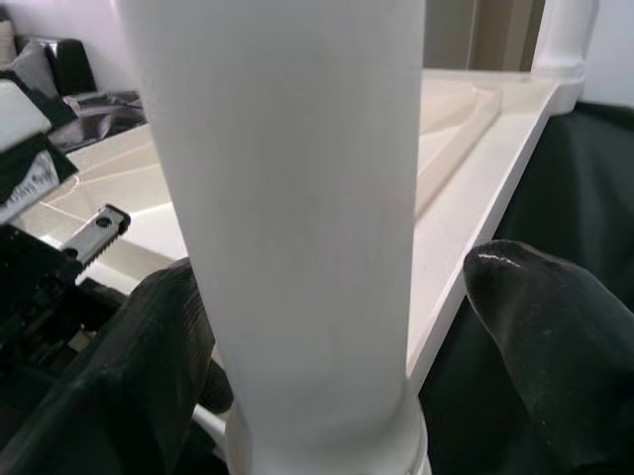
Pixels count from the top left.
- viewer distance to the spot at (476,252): 4 inches
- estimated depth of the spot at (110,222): 7 inches
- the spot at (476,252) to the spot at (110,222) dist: 6 inches
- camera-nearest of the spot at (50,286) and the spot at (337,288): The spot at (337,288)
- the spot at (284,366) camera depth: 3 inches
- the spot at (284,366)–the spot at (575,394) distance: 2 inches
